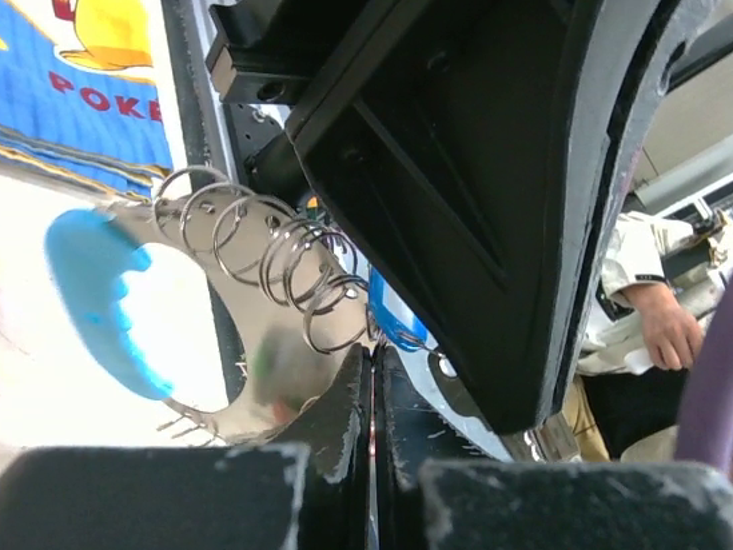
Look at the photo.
**Question:** Say which is nearer to the lens: the spot at pixel [107, 111] or the spot at pixel [569, 334]. Answer in a sentence.
**Answer:** I'd say the spot at pixel [569, 334].

**Question:** How far is the spot at pixel [206, 7] from where the picture was taken (cm)? Tell me briefly.
**Answer:** 58.3cm, roughly.

**Question:** Relative to the camera, is the spot at pixel [437, 160] farther off than the spot at pixel [216, 114]? Reply YES or NO.
**Answer:** NO.

**Question:** How far away from the viewer does the spot at pixel [119, 72] sit (cm)? Tell me briefly.
**Answer:** Maybe 38.7cm.

**Question:** depth from camera for the spot at pixel [537, 64]
Use cm. Answer in a sentence.
**Answer:** The depth is 8.5cm.

